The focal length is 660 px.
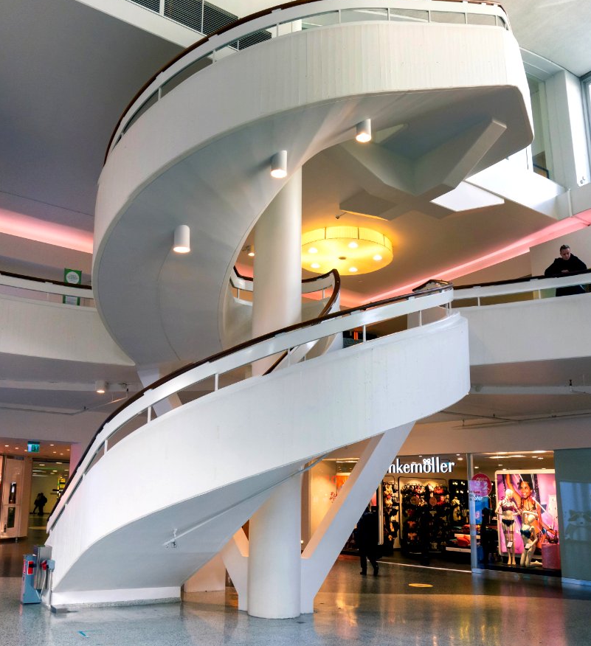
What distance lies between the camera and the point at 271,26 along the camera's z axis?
7891 millimetres

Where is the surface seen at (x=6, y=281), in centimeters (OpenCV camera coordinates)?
(-539, -78, 1227)

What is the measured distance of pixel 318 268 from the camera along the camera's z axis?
16176 mm

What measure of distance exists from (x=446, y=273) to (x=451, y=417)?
4.77 m

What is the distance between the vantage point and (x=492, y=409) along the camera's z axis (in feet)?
47.4

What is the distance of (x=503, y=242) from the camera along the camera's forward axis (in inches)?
657

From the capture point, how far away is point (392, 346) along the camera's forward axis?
26.2ft

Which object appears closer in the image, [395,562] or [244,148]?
[244,148]

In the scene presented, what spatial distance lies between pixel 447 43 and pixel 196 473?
5.77 meters

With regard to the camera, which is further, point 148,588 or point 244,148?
point 148,588

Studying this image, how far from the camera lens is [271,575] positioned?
8680 millimetres

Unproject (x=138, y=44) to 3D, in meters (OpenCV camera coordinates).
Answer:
(-2.37, -4.20, 9.93)

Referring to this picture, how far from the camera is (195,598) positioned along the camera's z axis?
1047 cm

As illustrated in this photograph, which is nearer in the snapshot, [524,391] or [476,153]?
[476,153]

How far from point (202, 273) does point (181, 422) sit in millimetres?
2649

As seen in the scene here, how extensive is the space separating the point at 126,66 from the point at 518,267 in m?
10.9

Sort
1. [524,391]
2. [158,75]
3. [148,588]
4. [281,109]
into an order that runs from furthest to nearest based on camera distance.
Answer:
[524,391] → [148,588] → [158,75] → [281,109]

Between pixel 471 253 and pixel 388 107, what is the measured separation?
1034 cm

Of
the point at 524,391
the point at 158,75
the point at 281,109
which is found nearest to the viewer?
the point at 281,109

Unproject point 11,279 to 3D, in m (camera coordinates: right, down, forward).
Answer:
(-5.32, -0.82, 12.34)

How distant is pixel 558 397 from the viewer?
12853 mm

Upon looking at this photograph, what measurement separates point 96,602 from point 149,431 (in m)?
3.24

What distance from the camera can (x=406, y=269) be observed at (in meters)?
18.4
